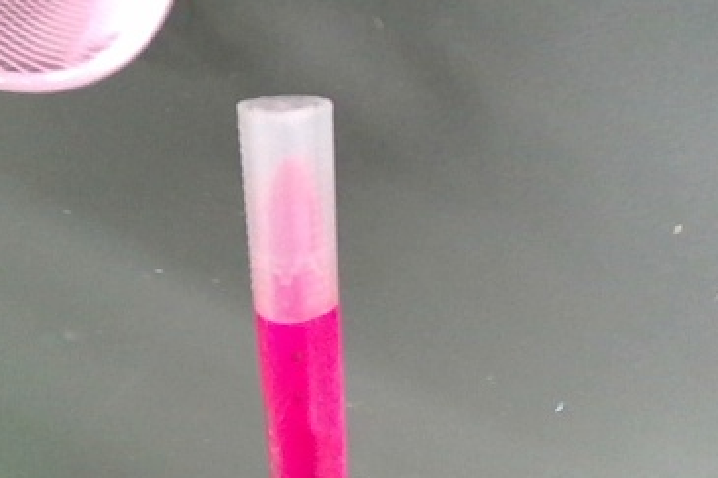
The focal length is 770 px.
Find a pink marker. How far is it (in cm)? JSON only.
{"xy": [286, 132], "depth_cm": 12.2}
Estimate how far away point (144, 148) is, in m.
0.318
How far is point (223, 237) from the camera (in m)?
0.350
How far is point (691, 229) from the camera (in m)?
0.350
